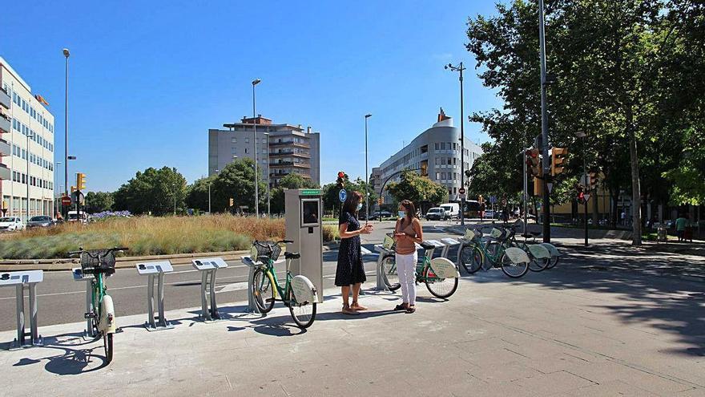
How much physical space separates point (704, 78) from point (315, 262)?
15.0m

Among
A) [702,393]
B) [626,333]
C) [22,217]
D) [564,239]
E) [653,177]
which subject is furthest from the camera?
[22,217]

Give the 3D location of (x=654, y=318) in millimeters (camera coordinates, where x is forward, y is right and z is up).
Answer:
(7047, 4296, -1696)

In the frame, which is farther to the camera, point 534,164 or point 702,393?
point 534,164

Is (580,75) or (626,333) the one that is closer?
(626,333)

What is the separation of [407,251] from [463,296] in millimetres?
1998

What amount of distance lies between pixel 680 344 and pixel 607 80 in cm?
1835

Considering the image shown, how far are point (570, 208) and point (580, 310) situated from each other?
2688 inches

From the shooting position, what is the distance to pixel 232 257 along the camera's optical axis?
1716 centimetres

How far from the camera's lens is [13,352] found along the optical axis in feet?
18.1

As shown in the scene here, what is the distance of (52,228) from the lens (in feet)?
64.1

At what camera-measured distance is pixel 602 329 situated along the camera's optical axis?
20.8ft

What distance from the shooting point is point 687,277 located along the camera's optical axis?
12.4 m

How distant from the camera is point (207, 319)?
7.04m

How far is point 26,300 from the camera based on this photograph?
30.5 feet

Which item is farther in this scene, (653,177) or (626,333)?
(653,177)

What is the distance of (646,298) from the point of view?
8758 mm

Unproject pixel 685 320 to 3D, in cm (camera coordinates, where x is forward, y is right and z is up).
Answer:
(689, 463, -169)

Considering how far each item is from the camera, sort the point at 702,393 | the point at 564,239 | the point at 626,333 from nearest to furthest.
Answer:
the point at 702,393
the point at 626,333
the point at 564,239

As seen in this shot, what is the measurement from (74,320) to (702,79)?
18437mm

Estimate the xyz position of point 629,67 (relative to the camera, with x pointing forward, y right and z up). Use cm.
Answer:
(2081, 1161, 548)

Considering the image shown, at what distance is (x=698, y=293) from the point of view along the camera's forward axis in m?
9.55

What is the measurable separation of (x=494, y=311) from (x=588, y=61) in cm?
1777
